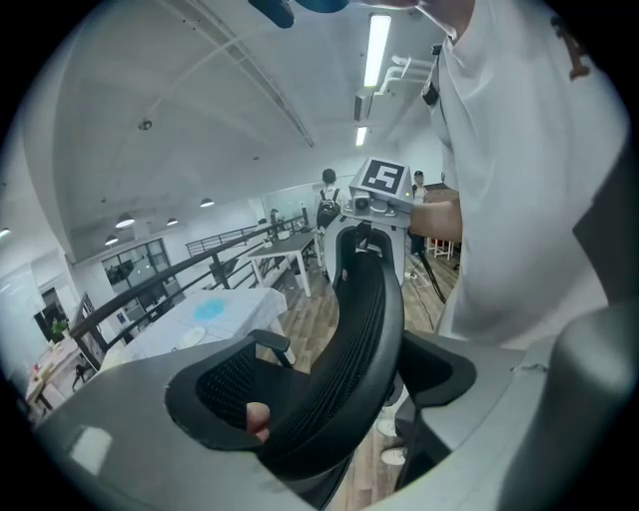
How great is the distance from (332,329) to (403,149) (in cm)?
572.7

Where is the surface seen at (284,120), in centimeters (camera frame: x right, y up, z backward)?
(-98.7, 351.3, -303.9)

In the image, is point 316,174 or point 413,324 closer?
point 413,324

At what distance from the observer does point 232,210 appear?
19.331 feet

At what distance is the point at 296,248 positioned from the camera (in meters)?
2.19

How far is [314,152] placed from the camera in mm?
4986

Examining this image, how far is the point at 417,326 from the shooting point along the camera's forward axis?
4.398ft

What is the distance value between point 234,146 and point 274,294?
5.01 metres

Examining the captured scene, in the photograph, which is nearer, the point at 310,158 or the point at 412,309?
the point at 412,309

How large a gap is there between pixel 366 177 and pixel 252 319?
2.886ft

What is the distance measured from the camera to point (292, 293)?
2.44 m

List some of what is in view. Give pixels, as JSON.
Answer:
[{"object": "dark railing", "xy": [200, 264]}, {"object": "mesh backrest", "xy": [365, 319]}]

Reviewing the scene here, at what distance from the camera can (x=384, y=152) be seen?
463.8cm

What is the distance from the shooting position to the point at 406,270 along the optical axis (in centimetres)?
246.5

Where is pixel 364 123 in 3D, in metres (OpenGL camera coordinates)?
(1.155, 3.649, -3.249)

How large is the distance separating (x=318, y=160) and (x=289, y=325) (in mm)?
5605

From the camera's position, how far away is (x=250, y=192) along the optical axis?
5.66m

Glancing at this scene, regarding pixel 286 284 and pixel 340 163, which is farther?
pixel 340 163
